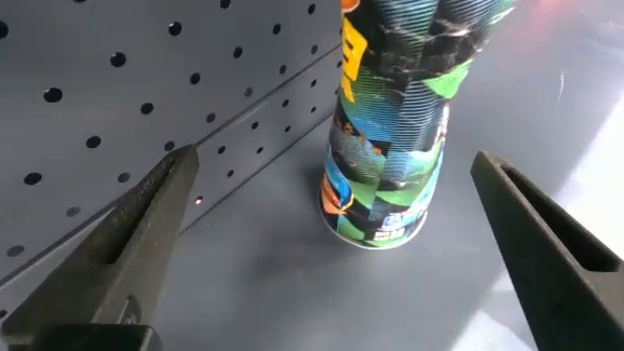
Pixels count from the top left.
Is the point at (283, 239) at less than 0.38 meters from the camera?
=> Yes.
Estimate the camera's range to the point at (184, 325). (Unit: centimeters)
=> Close to 18.4 centimeters.
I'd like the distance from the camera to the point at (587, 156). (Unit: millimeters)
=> About 259 millimeters.
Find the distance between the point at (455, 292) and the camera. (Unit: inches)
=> Roughly 7.9 inches.
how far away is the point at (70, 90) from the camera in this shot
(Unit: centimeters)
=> About 12.1 centimeters from the camera.
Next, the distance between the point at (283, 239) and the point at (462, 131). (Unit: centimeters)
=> I'd say 16.0 centimeters.
